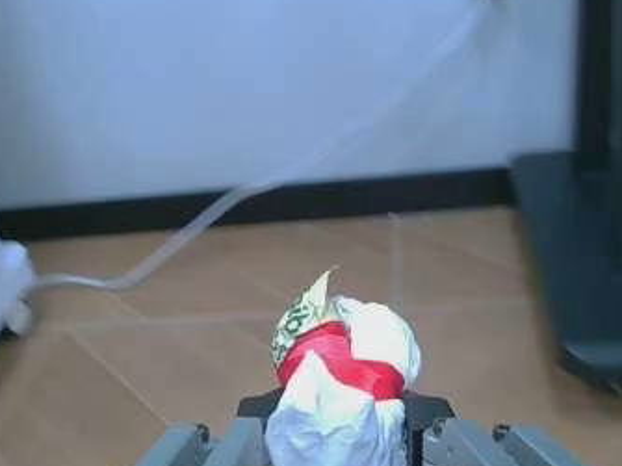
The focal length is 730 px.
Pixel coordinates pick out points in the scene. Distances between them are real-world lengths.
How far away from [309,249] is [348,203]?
91 millimetres

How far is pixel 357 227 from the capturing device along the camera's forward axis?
1.00 meters

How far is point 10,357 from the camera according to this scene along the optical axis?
0.83 m

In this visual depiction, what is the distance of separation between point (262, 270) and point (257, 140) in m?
0.18

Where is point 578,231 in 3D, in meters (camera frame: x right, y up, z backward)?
(0.275, 0.002, -0.747)

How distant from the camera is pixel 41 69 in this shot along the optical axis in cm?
95.9

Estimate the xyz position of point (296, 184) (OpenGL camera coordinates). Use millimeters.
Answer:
(-20, 67, -1003)

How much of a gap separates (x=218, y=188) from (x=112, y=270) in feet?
0.60

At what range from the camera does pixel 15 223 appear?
106.2 centimetres

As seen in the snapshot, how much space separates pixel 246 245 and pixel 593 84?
1.577 feet

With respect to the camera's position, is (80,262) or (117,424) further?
(80,262)

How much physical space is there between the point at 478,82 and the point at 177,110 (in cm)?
39.3

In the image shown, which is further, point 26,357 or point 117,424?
point 26,357

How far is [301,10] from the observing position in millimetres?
895

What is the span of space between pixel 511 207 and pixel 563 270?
1.003 feet

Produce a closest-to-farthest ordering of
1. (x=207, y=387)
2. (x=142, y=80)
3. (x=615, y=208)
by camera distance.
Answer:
(x=615, y=208), (x=207, y=387), (x=142, y=80)

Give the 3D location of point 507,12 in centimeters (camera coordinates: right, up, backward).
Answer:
(23.6, 26.5, -87.3)

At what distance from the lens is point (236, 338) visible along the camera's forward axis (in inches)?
31.95

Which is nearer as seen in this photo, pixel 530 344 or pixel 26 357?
pixel 530 344

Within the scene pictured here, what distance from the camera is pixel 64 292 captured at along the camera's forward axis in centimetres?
94.6

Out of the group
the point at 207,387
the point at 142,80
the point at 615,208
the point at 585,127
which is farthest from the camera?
the point at 142,80

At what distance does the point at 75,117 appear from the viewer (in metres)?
0.99

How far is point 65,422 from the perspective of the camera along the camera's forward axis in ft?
2.38
